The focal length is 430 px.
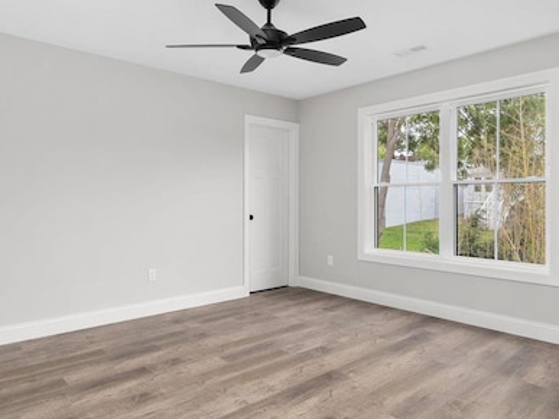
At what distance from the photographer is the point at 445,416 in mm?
2391

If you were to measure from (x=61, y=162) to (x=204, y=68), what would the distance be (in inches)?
67.3

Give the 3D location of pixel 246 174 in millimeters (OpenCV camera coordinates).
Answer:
(-408, -445, 5331)

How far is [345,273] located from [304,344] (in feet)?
6.21

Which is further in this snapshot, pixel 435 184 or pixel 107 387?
pixel 435 184

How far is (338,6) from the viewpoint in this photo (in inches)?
121

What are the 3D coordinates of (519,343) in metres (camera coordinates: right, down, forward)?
(2.01, 1.12, 3.56)

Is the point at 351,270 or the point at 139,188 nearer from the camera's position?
the point at 139,188

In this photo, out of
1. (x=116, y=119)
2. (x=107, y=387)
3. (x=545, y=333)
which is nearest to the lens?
(x=107, y=387)

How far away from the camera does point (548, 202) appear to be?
3.58m

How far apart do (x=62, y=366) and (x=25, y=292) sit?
0.95 m

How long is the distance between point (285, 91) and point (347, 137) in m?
1.00

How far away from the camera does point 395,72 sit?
182 inches

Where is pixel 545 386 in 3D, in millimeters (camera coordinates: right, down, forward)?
(1721, 1141, 2747)

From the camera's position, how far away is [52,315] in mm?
3921

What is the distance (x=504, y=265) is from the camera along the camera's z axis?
13.0 feet

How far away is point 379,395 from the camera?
266 cm

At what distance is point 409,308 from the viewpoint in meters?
4.60

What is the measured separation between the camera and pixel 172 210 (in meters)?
4.71

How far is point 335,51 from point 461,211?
2035 mm

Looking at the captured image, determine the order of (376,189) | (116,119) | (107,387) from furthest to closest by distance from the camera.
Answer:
(376,189), (116,119), (107,387)

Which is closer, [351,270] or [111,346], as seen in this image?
[111,346]

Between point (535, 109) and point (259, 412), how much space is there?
3.44m
